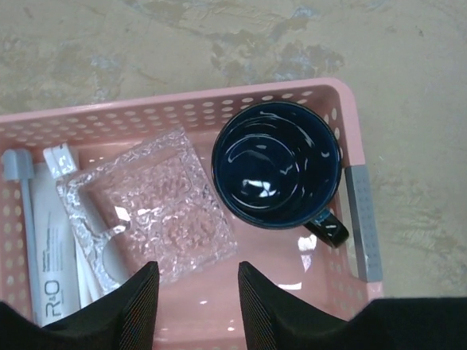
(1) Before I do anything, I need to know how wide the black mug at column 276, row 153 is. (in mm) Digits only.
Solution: 88
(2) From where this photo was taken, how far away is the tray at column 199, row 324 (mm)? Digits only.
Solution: 313
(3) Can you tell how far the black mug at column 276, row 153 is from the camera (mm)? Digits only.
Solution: 277
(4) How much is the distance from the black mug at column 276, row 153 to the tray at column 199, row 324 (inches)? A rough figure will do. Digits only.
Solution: 7
